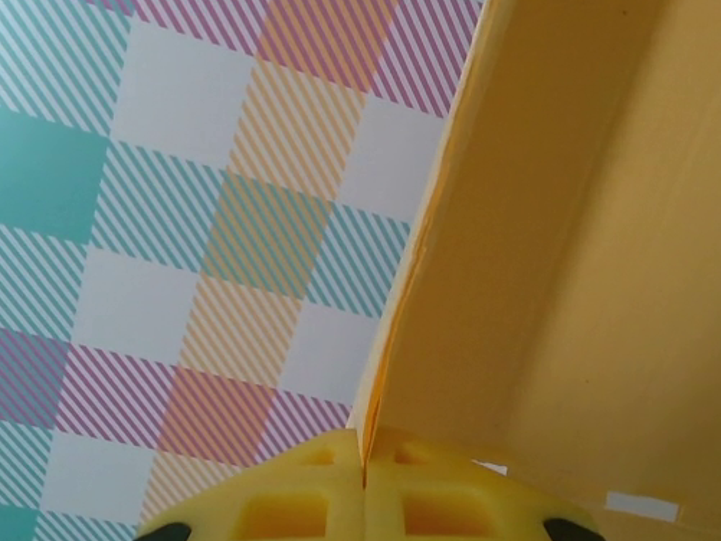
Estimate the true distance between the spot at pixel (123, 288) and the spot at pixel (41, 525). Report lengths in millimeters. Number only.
254

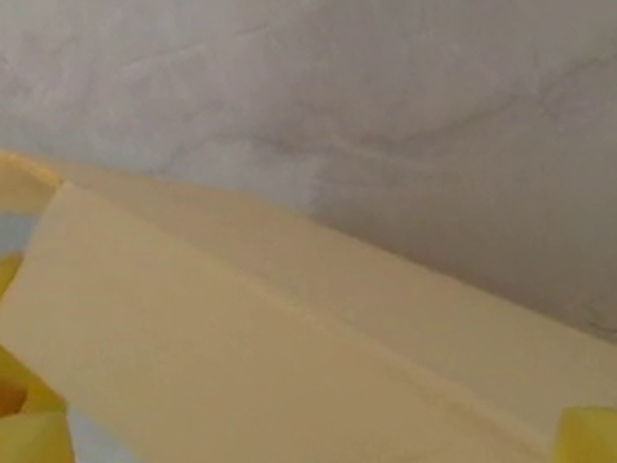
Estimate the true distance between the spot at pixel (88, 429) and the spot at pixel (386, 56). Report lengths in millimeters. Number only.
250

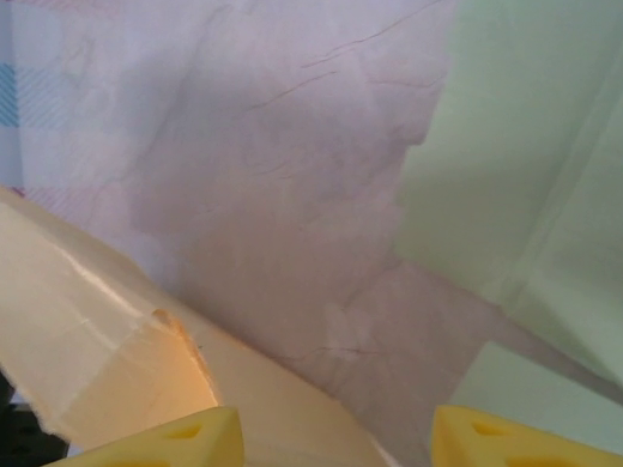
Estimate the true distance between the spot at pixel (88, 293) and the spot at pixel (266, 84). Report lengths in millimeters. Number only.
120

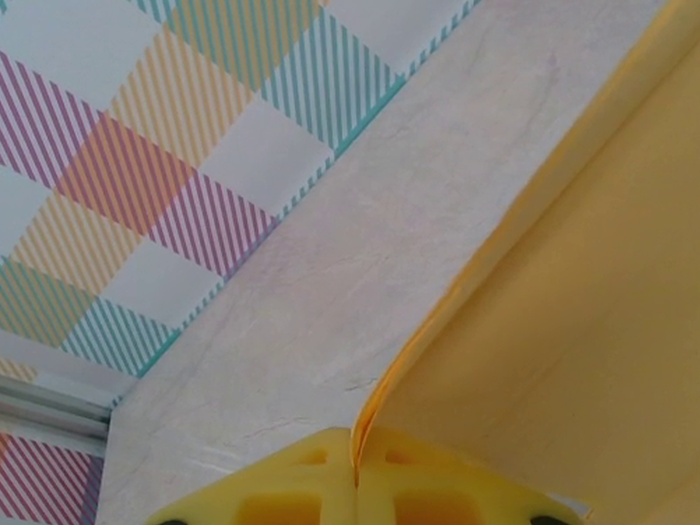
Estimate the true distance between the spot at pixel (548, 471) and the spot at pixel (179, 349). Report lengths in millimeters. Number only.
458

